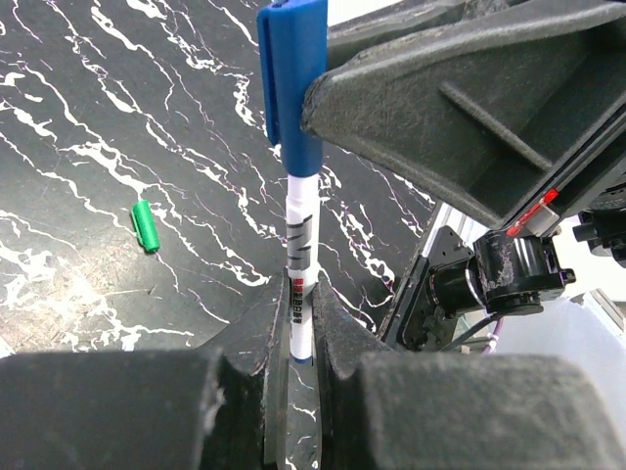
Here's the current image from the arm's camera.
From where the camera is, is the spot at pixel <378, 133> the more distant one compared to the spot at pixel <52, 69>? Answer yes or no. No.
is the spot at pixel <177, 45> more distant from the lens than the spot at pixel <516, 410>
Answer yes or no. Yes.
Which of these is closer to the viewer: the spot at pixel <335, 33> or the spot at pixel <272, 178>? The spot at pixel <335, 33>.
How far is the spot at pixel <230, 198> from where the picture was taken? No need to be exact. Approx. 15 in.
